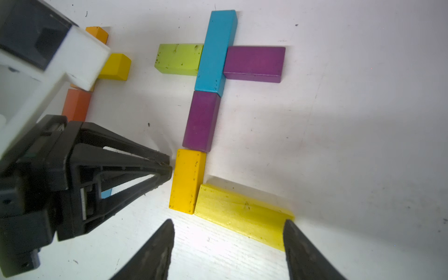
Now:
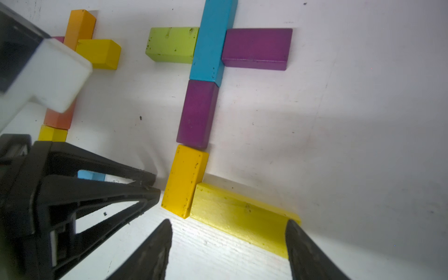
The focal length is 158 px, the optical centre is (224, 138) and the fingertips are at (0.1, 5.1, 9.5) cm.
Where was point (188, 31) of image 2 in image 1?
[193, 47]
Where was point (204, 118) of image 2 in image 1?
[208, 125]
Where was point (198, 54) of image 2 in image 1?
[202, 68]
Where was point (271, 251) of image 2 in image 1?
[268, 245]
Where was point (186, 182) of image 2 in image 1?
[189, 181]
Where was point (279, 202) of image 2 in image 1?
[276, 201]
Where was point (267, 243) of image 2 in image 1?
[264, 237]
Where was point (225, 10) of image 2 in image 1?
[227, 29]
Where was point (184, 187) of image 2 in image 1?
[188, 186]
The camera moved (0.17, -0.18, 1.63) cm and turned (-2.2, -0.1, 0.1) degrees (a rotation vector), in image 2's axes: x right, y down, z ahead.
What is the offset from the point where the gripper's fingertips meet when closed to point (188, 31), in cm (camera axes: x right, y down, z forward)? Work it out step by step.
Match in image 1: (193, 47)
Lens distortion: small
Corrected for the turn = (193, 47) rotated by (2.2, 0.1, -0.1) degrees = (192, 39)
Disparity in y = 39 - 31 = 8 px, too small to triangulate
Depth by eye ≈ 16.0 cm
Right of the camera ≈ -3.7 cm
Down from the camera ≈ -10.2 cm
Offset = (right, down, depth) - fingertips = (-3.7, -10.2, 16.0) - (0.1, 5.1, 9.5) = (-3.8, -15.3, 6.5) cm
Between the fingers? no
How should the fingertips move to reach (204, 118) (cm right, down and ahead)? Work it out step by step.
Match in image 1: (208, 125)
Lens distortion: small
Corrected for the turn = (208, 125) rotated by (2.2, 0.1, -0.1) degrees = (208, 119)
Disparity in x = 208 - 204 = 4 px, too small to triangulate
Depth by eye ≈ 14.7 cm
Right of the camera ≈ -1.9 cm
Down from the camera ≈ -1.7 cm
Offset = (right, down, depth) - fingertips = (-1.9, -1.7, 14.7) - (0.1, 5.1, 9.5) = (-2.0, -6.8, 5.2) cm
Between the fingers? no
